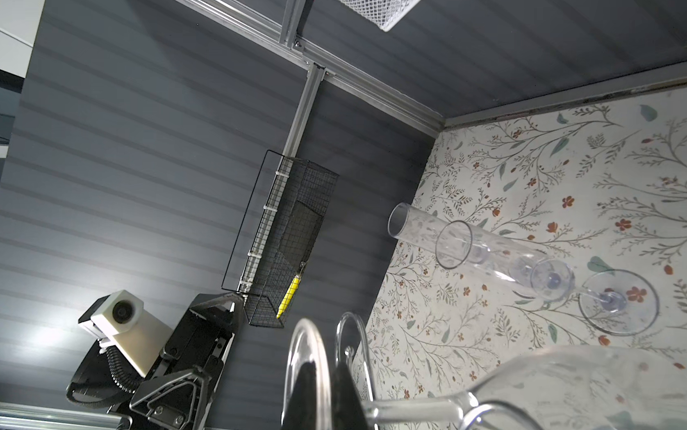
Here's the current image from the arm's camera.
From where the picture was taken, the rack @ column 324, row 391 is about 3.1 in away.
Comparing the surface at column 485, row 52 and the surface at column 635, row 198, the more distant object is the surface at column 485, row 52.
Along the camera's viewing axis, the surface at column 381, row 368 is 27.4 in out.
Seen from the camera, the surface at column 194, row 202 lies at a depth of 26.6 in.
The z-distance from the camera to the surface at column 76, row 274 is 24.3 in.
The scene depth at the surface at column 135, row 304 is 10.6 in.
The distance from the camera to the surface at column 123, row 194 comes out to 24.6 in.
